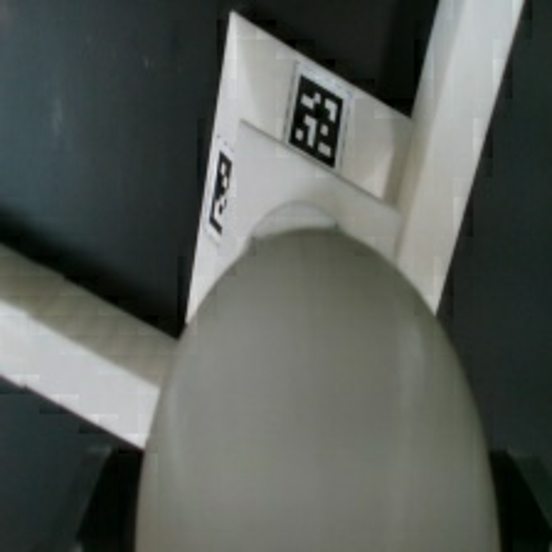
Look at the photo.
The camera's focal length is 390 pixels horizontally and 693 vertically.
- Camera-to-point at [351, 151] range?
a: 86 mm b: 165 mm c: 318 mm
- b
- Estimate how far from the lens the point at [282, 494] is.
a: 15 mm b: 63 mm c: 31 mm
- b
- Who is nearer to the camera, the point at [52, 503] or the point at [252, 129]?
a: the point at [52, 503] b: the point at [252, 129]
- b
